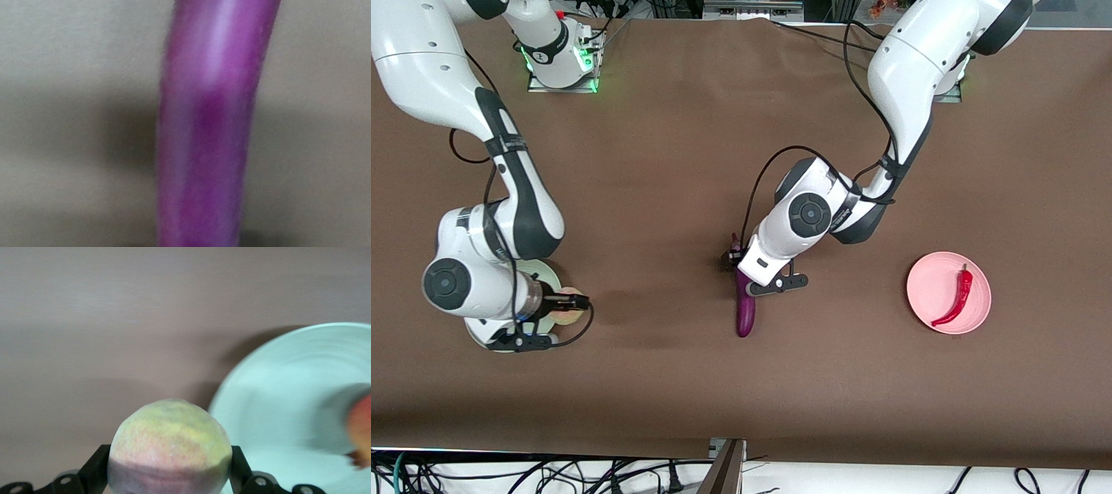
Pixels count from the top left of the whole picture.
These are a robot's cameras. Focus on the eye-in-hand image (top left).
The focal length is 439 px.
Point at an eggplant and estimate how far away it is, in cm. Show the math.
Position in the image: (221, 107)
Endpoints: (158, 124), (248, 139)
Apparent size = sqrt((248 - 158)^2 + (139 - 124)^2) = 91 px
Real size ≈ 3.4 cm
Distance from the camera = focal length * real size / apparent size = 439 * 3.4 / 91 = 16.4 cm
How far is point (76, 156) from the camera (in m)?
0.20
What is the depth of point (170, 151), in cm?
16.2
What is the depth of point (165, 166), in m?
0.17
